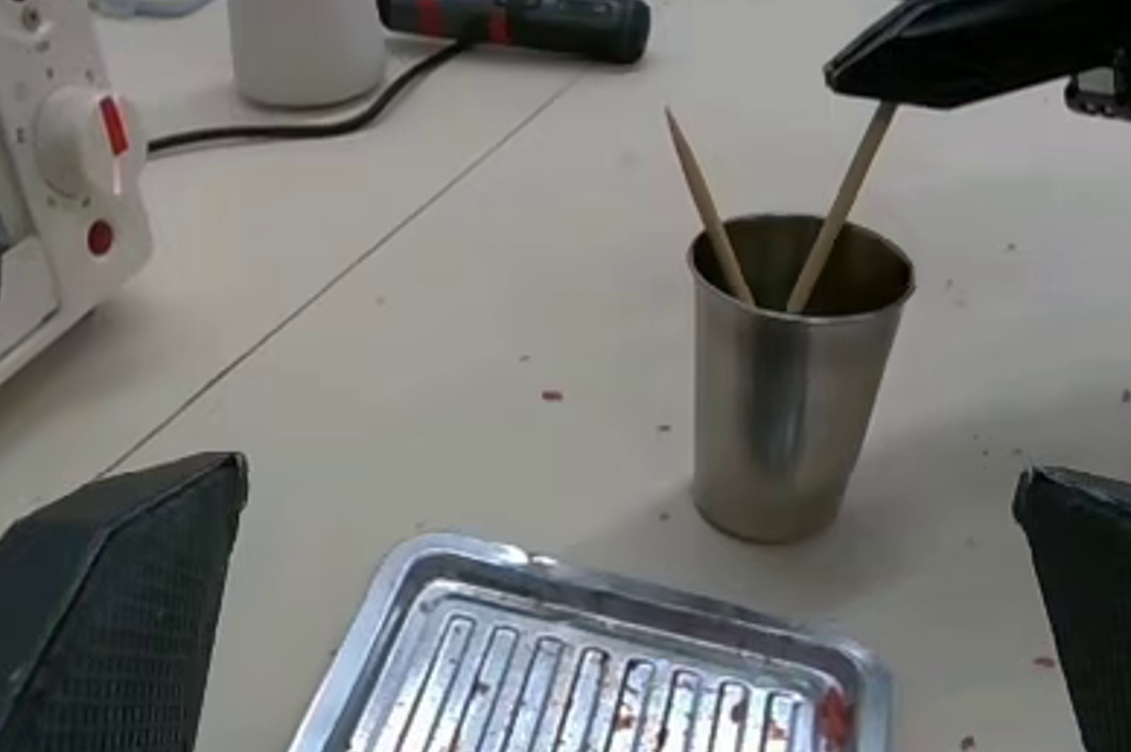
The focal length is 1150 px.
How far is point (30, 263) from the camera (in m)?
0.38
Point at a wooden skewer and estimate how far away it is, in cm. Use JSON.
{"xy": [738, 292], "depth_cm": 32.1}
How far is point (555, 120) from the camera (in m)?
0.58
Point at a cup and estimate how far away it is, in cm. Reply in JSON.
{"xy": [782, 380], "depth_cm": 30.4}
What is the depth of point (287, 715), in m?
0.29
